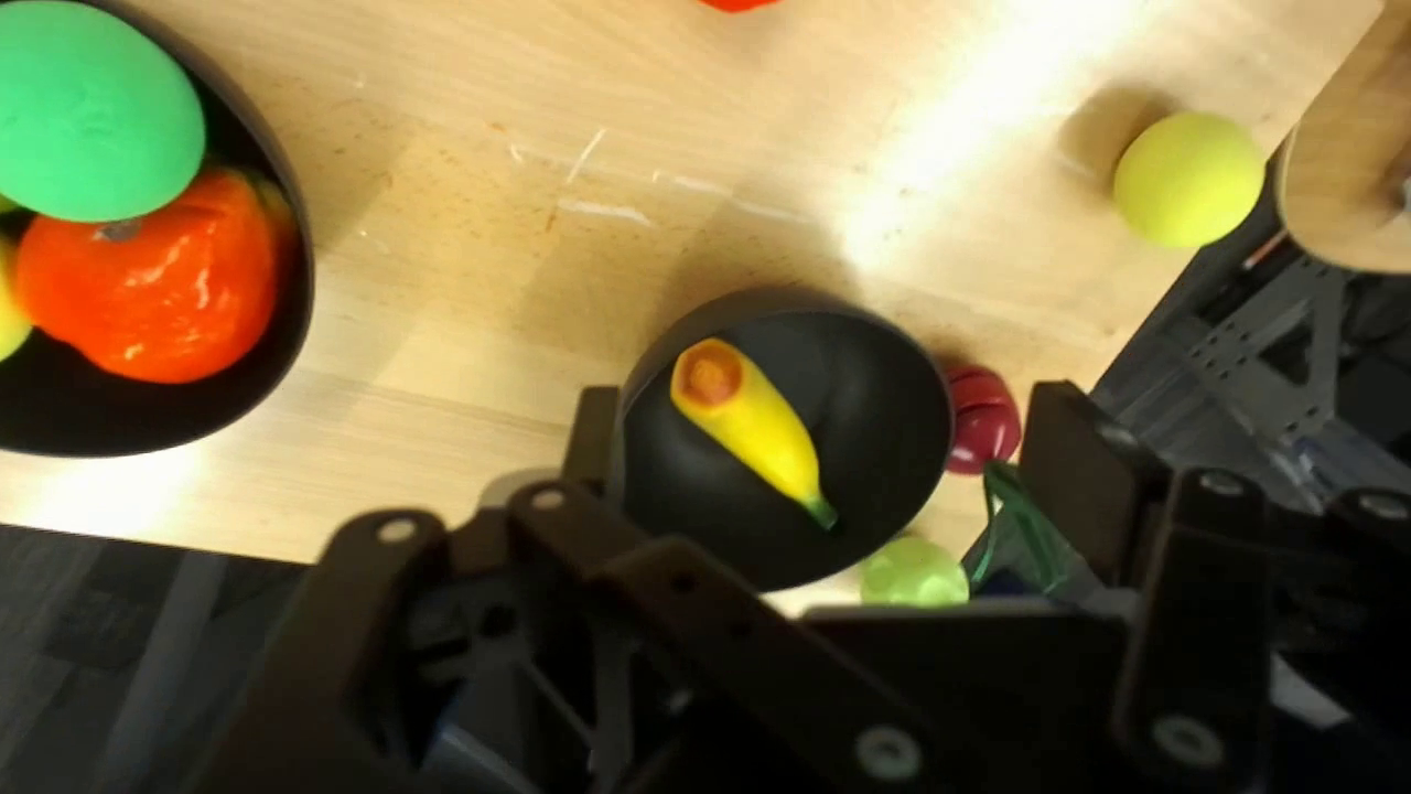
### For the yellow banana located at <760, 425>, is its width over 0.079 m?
No

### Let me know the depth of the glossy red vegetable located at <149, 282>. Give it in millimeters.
266 mm

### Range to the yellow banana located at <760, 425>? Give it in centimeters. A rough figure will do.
36 cm

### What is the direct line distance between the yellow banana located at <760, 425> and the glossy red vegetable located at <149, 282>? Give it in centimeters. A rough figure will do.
23 cm

